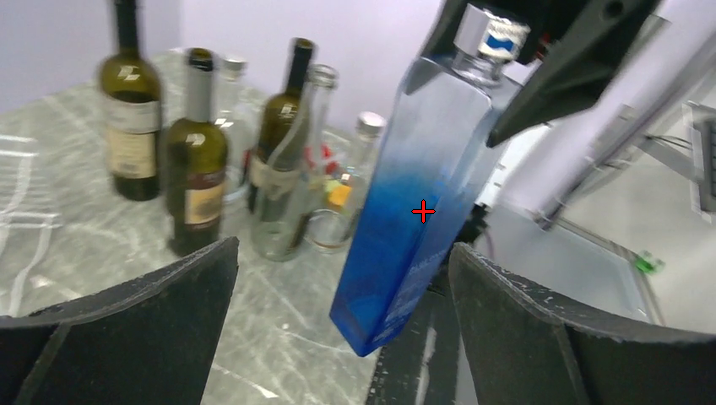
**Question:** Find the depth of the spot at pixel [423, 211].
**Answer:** 23.9 cm.

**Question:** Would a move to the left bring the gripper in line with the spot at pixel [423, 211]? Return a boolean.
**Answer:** False

